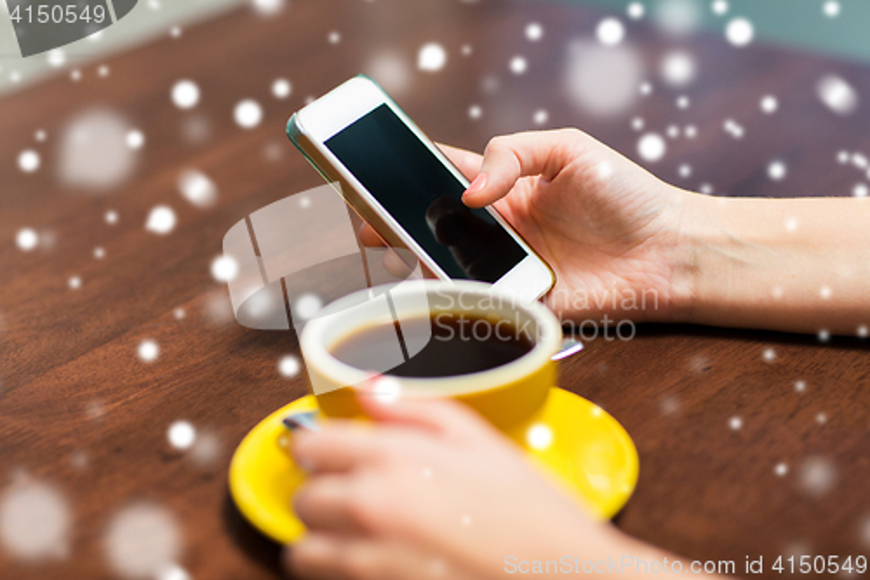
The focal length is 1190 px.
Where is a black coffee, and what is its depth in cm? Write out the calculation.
Location: (439, 347)
Endpoints: (331, 350), (531, 340)
Size in pixels = sqrt((531 - 331)^2 + (350 - 340)^2) = 200 px
True size: about 6.6 cm
Depth = focal length * true size / size in pixels = 1190 * 6.6 / 200 = 39.3 cm
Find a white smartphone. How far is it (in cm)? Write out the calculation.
Location: (413, 190)
Endpoints: (312, 103), (542, 295)
Size in pixels = sqrt((542 - 312)^2 + (295 - 103)^2) = 300 px
True size: about 12.7 cm
Depth = focal length * true size / size in pixels = 1190 * 12.7 / 300 = 50.4 cm
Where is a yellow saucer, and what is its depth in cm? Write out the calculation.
Location: (543, 439)
Endpoints: (230, 478), (634, 446)
Size in pixels = sqrt((634 - 230)^2 + (478 - 446)^2) = 405 px
True size: about 13.3 cm
Depth = focal length * true size / size in pixels = 1190 * 13.3 / 405 = 39.1 cm
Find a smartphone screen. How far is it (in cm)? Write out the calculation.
Location: (425, 197)
Endpoints: (348, 126), (503, 274)
Size in pixels = sqrt((503 - 348)^2 + (274 - 126)^2) = 214 px
True size: about 9.1 cm
Depth = focal length * true size / size in pixels = 1190 * 9.1 / 214 = 50.6 cm
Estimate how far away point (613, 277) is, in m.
0.548
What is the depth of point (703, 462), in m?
0.408
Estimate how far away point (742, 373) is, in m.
0.458
